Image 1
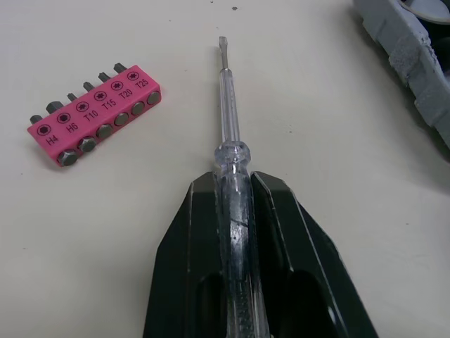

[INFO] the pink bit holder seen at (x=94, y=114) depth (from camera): 11.7 cm.
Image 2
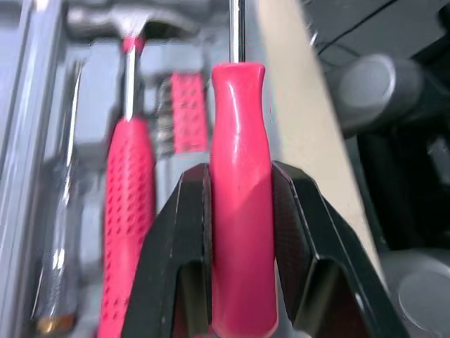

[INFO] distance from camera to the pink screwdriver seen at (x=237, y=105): 9.0 cm.
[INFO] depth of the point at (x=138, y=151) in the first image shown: 12.1 cm.
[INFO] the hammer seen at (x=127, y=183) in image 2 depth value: 11.6 cm.
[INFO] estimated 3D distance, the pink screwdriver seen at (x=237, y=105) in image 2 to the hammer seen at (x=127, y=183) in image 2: 5.9 cm.
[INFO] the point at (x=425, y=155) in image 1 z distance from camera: 11.6 cm.
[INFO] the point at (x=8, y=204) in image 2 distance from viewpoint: 10.5 cm.
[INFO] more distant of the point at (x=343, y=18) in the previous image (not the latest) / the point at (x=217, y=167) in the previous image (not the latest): The point at (x=343, y=18) in the previous image (not the latest).
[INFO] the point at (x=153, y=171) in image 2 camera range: 12.5 cm.
